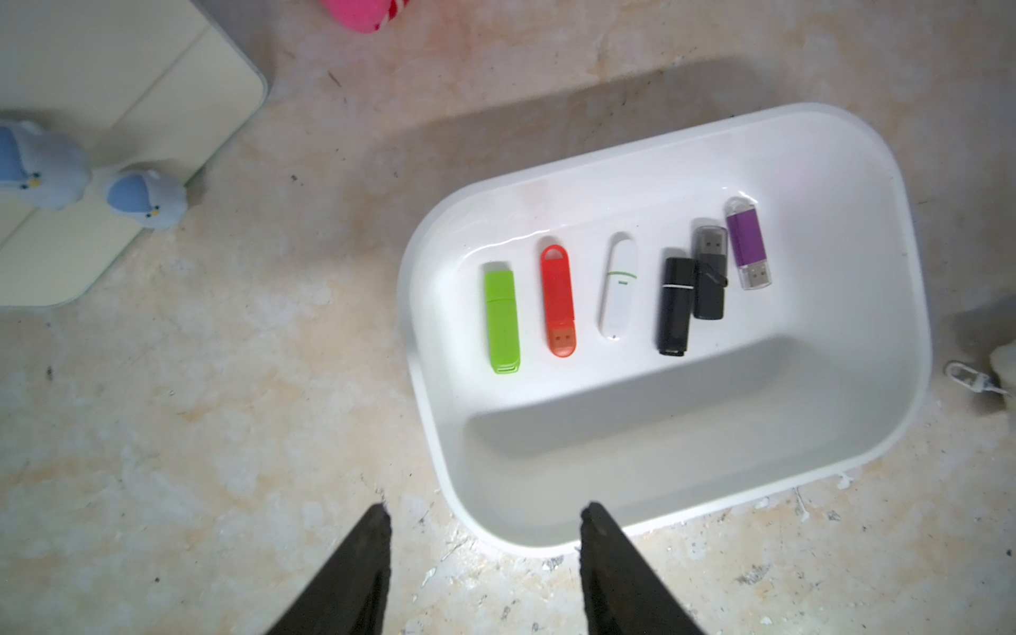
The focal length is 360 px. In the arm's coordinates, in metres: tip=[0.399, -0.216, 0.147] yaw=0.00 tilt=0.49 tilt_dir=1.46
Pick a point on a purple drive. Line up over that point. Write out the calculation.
Purple drive: at (742, 217)
Spot straight below the gripper: (486, 408)
Gap right in the picture ≈ 0.161 m
Gap up in the picture ≈ 0.111 m
Picture right, in the arm's axes = (cos(yaw), sin(yaw)) = (cos(0.00), sin(0.00)) = (1.000, 0.000)
Picture up, in the arm's axes = (-sin(yaw), cos(yaw)) = (0.000, 1.000)
Move = gap right × picture right + gap up × picture up = 0.161 × (1.000, 0.000) + 0.111 × (0.000, 1.000) = (0.161, 0.111) m
Target = tip + move = (0.399, -0.216) + (0.161, 0.111) = (0.560, -0.105) m
Length of the move = √(0.161² + 0.111²) = 0.196 m
Lined up before moving (within 0.02 m)? 0.196 ≥ 0.02, so no
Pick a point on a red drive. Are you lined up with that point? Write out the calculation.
Red drive: at (559, 309)
Spot straight below the gripper: (486, 408)
Gap right in the picture ≈ 0.044 m
Gap up in the picture ≈ 0.057 m
Picture right, in the arm's axes = (cos(yaw), sin(yaw)) = (cos(0.00), sin(0.00)) = (1.000, 0.000)
Picture up, in the arm's axes = (-sin(yaw), cos(yaw)) = (0.000, 1.000)
Move = gap right × picture right + gap up × picture up = 0.044 × (1.000, 0.000) + 0.057 × (0.000, 1.000) = (0.044, 0.057) m
Target = tip + move = (0.399, -0.216) + (0.044, 0.057) = (0.443, -0.159) m
Length of the move = √(0.044² + 0.057²) = 0.072 m
Lined up (within 0.02 m)? 0.072 ≥ 0.02, so no
